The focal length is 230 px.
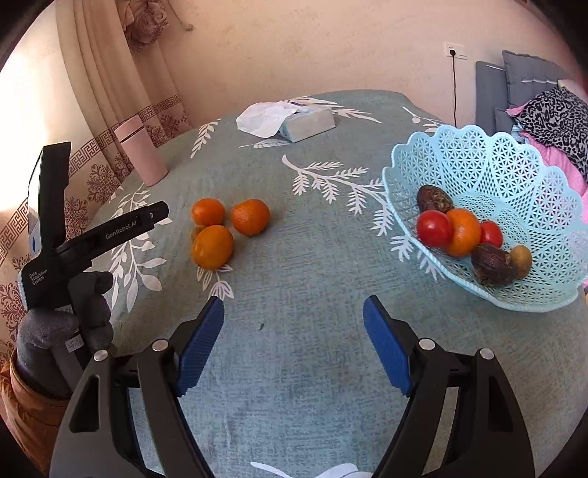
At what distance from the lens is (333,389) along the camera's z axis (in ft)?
0.37

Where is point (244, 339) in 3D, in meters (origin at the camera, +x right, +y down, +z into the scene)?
(-0.035, 0.072, 0.153)

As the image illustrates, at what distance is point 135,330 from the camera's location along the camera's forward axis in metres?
0.18

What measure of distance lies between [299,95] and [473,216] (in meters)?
1.08

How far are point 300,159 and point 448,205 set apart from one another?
0.21 meters

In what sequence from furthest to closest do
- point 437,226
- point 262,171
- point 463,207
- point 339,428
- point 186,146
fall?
point 186,146 → point 262,171 → point 463,207 → point 437,226 → point 339,428

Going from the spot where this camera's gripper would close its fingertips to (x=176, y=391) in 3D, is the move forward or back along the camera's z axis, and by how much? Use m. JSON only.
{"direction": "back", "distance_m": 0.074}

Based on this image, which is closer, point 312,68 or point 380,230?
point 380,230

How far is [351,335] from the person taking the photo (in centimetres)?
13.9

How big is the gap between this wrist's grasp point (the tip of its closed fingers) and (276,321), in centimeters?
3.9

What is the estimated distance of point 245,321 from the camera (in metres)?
0.17

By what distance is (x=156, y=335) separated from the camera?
0.554 ft

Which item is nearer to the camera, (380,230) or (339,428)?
(339,428)

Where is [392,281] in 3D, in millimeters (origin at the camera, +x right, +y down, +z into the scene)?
(77, 31, 158)

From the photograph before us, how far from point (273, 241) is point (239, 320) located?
0.08 meters

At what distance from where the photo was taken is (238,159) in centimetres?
36.1

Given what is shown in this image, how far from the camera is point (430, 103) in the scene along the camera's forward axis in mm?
931

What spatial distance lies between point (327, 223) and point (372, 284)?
79mm

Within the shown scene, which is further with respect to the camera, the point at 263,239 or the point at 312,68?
the point at 312,68

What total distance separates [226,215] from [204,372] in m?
0.18

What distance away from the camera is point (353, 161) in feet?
0.92

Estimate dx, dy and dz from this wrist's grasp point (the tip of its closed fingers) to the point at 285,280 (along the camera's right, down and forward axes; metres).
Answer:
(-0.006, -0.004, 0.055)

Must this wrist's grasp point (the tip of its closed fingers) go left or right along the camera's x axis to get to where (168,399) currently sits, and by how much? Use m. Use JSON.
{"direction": "left", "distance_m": 0.037}

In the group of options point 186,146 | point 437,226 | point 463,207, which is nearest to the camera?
point 437,226

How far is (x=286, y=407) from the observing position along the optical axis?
4.41 inches

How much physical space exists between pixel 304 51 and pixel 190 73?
0.57 m

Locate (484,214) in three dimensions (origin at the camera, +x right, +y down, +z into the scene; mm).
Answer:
(191, -26, 161)
